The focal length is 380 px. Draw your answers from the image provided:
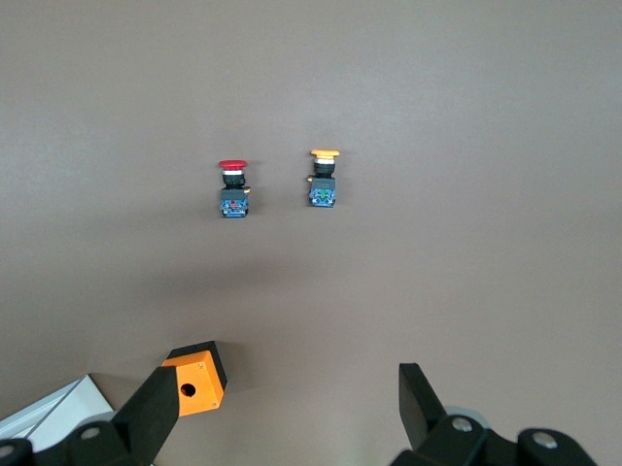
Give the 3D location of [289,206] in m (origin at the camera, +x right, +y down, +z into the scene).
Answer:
(-0.035, -0.041, 0.548)

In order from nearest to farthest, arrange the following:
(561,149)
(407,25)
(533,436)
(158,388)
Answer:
(533,436) → (158,388) → (407,25) → (561,149)

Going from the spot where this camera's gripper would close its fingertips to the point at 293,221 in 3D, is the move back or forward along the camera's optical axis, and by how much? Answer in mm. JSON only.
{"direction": "forward", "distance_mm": 389}

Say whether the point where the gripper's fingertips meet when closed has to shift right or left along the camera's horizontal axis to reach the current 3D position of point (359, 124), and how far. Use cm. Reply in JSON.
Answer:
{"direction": "right", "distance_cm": 7.5}

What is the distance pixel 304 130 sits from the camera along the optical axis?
526 mm

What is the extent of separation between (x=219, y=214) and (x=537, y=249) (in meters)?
0.483

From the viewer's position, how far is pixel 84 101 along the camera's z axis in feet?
1.676

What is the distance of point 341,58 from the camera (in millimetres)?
507

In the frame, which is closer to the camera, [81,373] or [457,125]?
[457,125]

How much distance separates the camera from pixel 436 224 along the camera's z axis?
1.832 ft

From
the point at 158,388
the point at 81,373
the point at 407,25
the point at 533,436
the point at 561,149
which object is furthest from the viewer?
the point at 81,373

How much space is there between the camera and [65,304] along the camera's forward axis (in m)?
0.571

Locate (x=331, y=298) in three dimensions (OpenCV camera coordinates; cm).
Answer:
(2.9, 9.8, 57.9)

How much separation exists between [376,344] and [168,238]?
359 mm

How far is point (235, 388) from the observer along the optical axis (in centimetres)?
60.8

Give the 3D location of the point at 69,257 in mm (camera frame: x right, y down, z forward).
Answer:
(-364, 35, 556)

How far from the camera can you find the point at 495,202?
0.553 m

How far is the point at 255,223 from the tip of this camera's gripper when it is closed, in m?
0.403

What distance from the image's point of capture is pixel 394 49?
0.505m

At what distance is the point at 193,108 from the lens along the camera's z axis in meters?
0.517

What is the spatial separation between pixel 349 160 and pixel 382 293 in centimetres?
20.8

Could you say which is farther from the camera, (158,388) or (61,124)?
(61,124)

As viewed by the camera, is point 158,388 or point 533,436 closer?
point 533,436

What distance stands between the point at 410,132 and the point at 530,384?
462 mm

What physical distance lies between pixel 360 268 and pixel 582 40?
0.438 meters

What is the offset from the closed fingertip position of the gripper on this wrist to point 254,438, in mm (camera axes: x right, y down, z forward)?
(-88, 283, 464)

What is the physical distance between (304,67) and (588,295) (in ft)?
1.825
